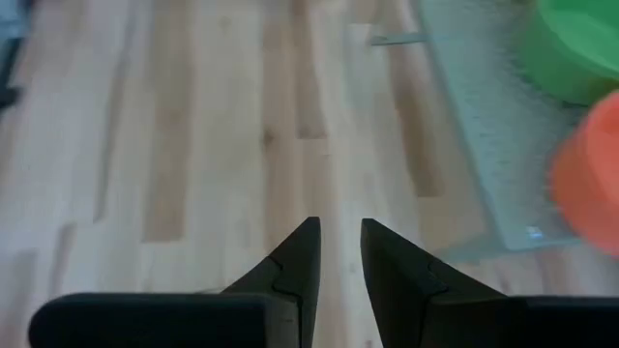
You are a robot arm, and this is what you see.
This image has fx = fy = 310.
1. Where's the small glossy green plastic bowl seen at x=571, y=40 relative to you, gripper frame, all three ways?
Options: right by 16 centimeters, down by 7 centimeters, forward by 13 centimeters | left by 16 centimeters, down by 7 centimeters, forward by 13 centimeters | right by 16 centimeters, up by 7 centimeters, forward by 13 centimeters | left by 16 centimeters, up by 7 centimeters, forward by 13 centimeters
right by 16 centimeters, up by 7 centimeters, forward by 13 centimeters
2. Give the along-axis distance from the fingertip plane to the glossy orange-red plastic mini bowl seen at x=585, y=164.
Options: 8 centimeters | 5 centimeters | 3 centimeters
8 centimeters
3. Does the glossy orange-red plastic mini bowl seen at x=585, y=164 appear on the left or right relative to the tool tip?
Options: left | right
right
